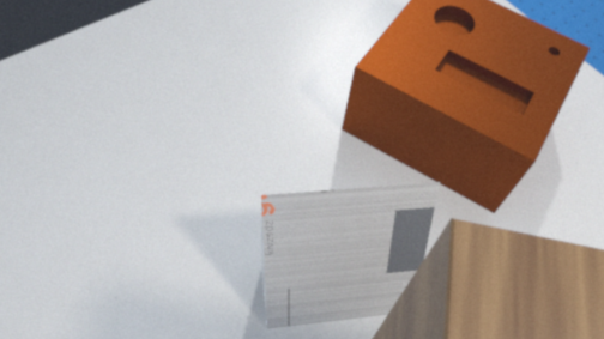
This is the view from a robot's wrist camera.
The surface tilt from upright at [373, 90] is 0°.
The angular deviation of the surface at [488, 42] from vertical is 90°.
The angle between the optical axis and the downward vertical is 34°.
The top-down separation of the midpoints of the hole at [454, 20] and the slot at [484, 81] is 6.0 cm.
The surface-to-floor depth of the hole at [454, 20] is 0.8 cm.
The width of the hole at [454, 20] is 3.1 cm.
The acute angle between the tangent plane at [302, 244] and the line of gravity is 24°.
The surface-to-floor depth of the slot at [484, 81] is 0.7 cm.
